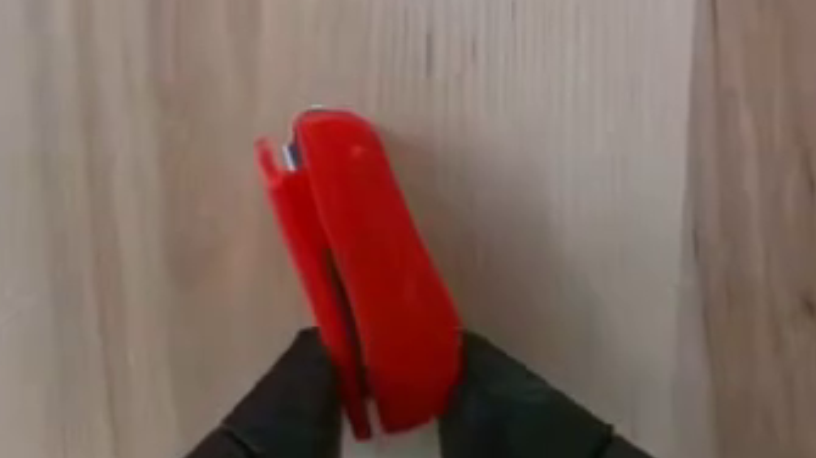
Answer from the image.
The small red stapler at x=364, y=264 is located 27 mm from the end effector's fingertips.
